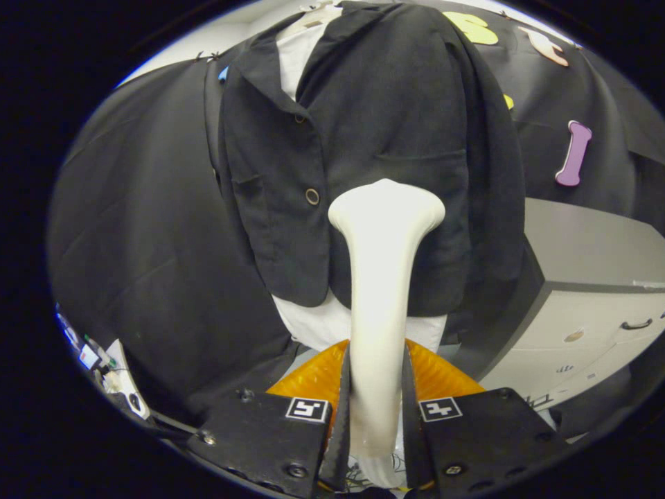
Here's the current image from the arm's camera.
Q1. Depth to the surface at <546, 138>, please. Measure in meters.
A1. Looks like 0.338 meters.

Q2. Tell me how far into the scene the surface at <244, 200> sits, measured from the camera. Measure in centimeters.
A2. Close to 33.6 centimeters.

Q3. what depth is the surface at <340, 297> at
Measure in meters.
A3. Somewhere near 0.326 meters.

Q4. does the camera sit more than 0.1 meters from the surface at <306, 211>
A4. yes

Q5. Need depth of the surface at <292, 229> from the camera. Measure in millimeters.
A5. Roughly 310 millimeters.

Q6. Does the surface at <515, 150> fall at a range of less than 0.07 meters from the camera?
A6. no

